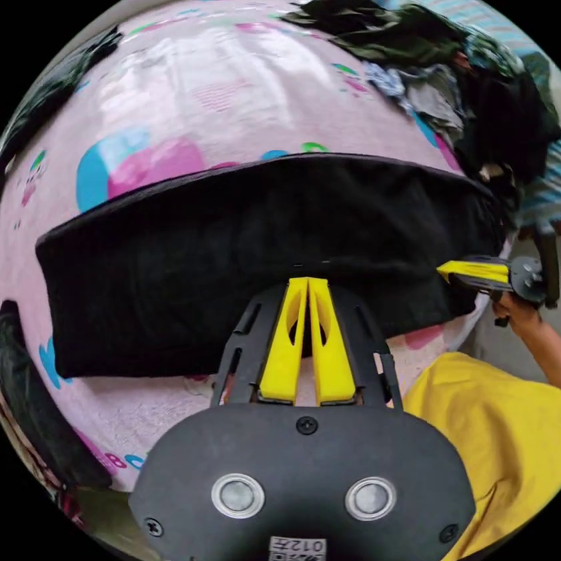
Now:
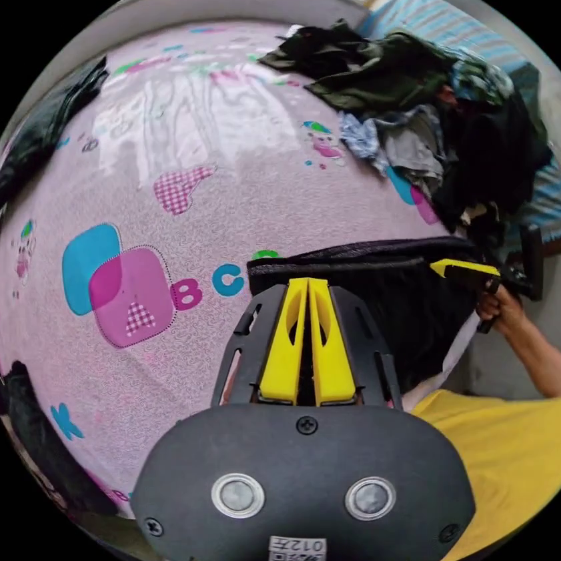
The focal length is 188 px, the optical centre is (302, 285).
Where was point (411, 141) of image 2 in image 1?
[432, 94]
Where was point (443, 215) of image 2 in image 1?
[465, 165]
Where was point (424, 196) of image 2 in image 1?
[447, 144]
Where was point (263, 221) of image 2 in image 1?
[306, 123]
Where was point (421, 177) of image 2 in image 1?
[443, 126]
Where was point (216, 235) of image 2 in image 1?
[261, 128]
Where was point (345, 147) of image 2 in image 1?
[373, 86]
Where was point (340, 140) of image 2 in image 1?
[367, 81]
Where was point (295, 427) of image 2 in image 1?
on the gripper
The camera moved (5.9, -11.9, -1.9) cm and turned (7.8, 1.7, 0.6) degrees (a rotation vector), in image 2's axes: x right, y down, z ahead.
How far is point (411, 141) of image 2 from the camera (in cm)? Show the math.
Same point in image 1: (432, 94)
Lens distortion: too large to triangulate
Depth ≈ 41.2 cm
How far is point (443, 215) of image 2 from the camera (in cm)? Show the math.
Same point in image 1: (465, 165)
Lens distortion: too large to triangulate
Depth ≈ 49.1 cm
